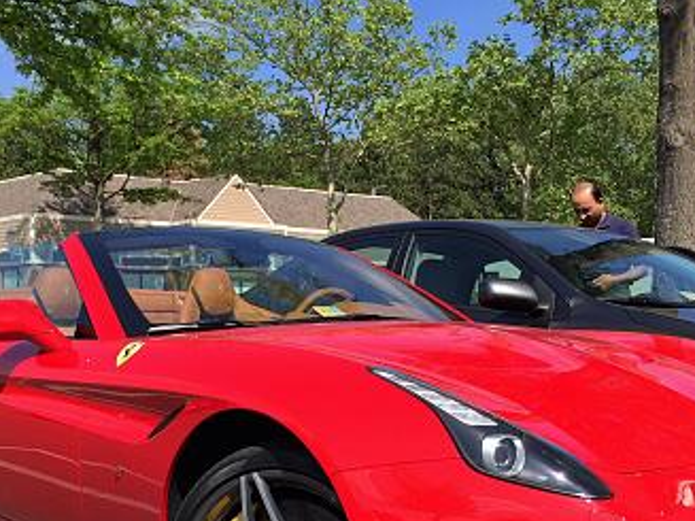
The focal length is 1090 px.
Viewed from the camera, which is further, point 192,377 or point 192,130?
point 192,130

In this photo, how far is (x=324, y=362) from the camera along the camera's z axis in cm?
286

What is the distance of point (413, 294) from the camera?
13.4 feet

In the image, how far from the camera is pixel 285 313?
3729mm

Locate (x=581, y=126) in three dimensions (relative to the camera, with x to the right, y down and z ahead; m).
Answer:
(6.53, -3.71, 31.04)

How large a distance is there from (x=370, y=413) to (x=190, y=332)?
103 cm

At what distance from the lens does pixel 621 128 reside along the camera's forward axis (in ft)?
128

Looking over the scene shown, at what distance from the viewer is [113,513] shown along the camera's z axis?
3.22 meters

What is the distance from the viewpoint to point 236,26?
31793 mm

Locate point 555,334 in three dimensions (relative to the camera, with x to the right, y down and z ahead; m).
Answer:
(0.69, 0.25, 3.62)

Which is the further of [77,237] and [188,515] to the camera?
[77,237]

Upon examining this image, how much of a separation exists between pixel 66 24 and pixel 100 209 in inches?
634

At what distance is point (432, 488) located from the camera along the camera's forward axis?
2479 mm

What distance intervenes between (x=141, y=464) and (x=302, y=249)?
1318mm

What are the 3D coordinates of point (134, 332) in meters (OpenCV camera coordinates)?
(-0.69, 0.23, 3.52)

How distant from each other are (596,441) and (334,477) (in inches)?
24.8

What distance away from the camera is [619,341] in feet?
12.2

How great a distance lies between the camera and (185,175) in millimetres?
32715

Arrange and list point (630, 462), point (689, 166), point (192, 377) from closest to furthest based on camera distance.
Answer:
1. point (630, 462)
2. point (192, 377)
3. point (689, 166)

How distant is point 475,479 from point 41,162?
3046 cm

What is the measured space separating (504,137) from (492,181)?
45.4 m

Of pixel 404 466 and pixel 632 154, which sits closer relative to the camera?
pixel 404 466

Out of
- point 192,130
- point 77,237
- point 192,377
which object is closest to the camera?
point 192,377
